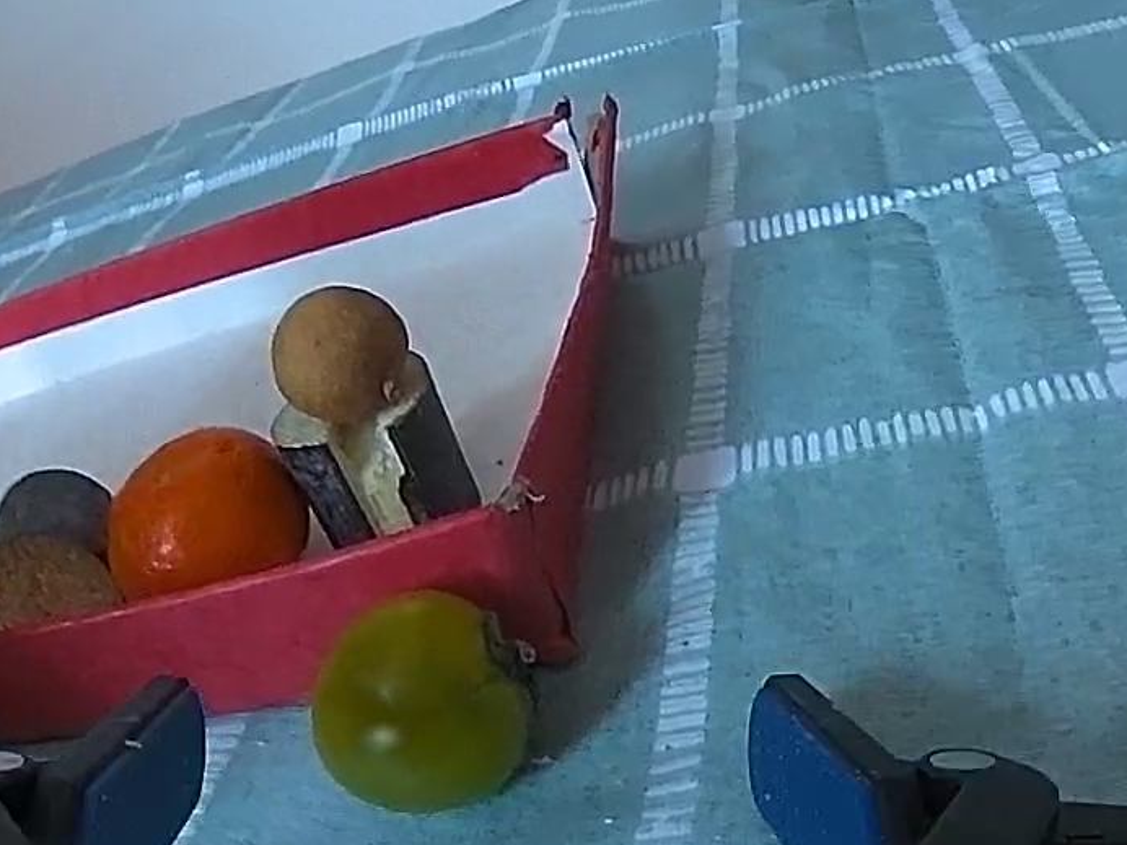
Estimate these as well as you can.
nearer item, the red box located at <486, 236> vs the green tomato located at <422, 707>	green tomato
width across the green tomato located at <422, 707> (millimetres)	33
